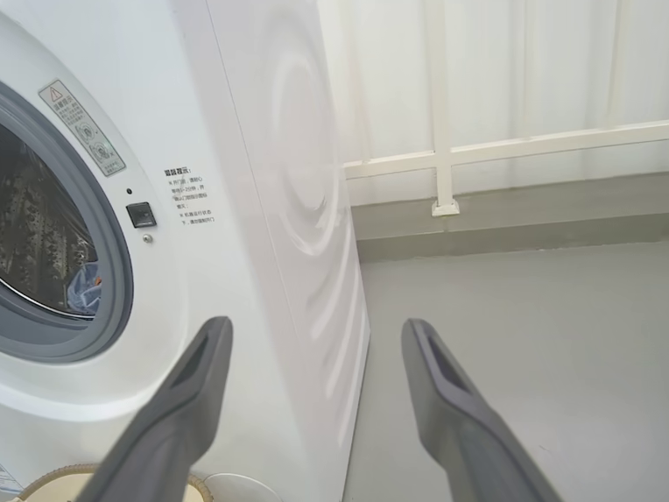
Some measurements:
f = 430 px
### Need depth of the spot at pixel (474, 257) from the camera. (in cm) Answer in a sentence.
Along the camera's viewing axis, the spot at pixel (474, 257) is 119.0 cm out.

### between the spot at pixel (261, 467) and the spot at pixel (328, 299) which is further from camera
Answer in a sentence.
Between the spot at pixel (261, 467) and the spot at pixel (328, 299), the one lying at greater depth is the spot at pixel (328, 299).

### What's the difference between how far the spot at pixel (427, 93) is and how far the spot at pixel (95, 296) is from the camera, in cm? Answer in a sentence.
The front-to-back separation from the spot at pixel (95, 296) back to the spot at pixel (427, 93) is 64.1 cm.

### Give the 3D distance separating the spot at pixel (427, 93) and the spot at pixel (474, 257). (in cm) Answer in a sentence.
Going straight from the spot at pixel (427, 93) to the spot at pixel (474, 257) covers 45.0 cm.

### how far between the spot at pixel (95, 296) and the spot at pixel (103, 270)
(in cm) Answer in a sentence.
distance from the spot at pixel (95, 296) to the spot at pixel (103, 270) is roughly 17.9 cm

